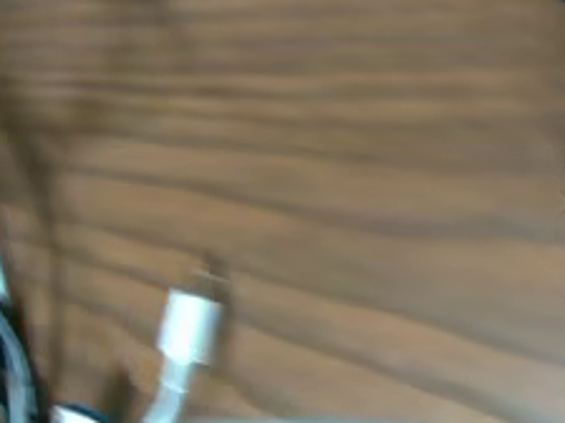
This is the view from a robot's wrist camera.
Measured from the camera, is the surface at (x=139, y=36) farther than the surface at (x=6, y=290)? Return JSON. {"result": false}
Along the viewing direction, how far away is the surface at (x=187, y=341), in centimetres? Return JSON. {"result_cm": 23.4}
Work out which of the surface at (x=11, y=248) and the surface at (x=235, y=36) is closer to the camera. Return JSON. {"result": "surface at (x=235, y=36)"}
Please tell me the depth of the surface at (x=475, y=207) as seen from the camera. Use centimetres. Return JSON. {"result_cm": 17.7}
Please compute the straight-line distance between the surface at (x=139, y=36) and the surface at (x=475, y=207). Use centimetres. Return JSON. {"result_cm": 12.1}
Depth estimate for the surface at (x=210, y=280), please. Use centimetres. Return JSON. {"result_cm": 23.1}
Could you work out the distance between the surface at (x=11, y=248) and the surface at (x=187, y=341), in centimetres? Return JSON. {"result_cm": 8.7}
